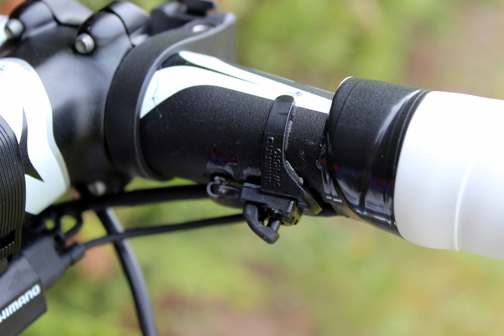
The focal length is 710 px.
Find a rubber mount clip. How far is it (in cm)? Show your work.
Position in the image: (276, 181)
Opposite edges: (272, 243), (281, 96)
Apparent size = sqrt((281 - 272)^2 + (243 - 96)^2) = 147 px
True size ≈ 3.8 cm
Distance from the camera = focal length * true size / apparent size = 710 * 3.8 / 147 = 18.4 cm
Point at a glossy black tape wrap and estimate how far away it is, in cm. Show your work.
Position in the image: (366, 147)
Opposite edges: (357, 218), (375, 80)
Apparent size = sqrt((375 - 357)^2 + (218 - 80)^2) = 139 px
True size ≈ 3.3 cm
Distance from the camera = focal length * true size / apparent size = 710 * 3.3 / 139 = 16.9 cm
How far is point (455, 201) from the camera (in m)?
0.159
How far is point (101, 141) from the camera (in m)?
0.203
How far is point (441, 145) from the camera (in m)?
0.159
